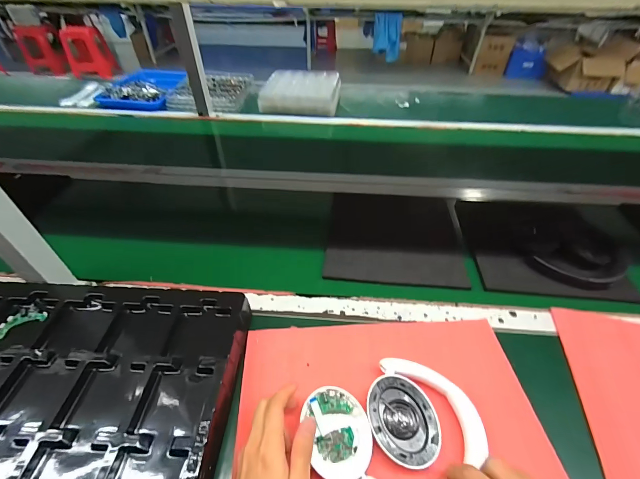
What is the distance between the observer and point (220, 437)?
37.5 centimetres

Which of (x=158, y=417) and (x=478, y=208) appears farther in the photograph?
(x=478, y=208)

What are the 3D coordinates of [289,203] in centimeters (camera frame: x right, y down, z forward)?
(-13.6, -16.0, 139.4)

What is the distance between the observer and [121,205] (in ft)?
3.73

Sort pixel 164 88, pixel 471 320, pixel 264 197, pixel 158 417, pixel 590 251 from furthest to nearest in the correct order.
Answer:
1. pixel 264 197
2. pixel 164 88
3. pixel 590 251
4. pixel 471 320
5. pixel 158 417

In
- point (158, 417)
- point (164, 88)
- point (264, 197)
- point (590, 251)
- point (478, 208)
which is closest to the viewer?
point (158, 417)

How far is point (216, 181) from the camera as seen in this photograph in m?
1.17

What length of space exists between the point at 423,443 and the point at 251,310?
0.30 m

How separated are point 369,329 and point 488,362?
0.17 metres

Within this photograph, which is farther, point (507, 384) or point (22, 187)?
point (22, 187)

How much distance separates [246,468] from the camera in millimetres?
310

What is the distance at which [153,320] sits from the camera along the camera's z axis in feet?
1.53

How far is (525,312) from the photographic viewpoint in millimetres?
513

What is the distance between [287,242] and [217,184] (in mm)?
406

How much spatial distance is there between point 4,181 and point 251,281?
33.08 inches

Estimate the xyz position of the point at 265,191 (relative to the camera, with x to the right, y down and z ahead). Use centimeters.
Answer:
(-23.7, -20.8, 135.6)

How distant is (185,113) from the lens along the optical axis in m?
1.11

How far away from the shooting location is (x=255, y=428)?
33.5cm

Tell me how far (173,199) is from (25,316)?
2.783 ft

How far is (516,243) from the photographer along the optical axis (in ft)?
1.93

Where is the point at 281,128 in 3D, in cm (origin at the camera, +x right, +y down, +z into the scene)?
(-14.1, -41.0, 115.5)

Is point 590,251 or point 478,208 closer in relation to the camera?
point 590,251

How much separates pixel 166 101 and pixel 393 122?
31.27 inches
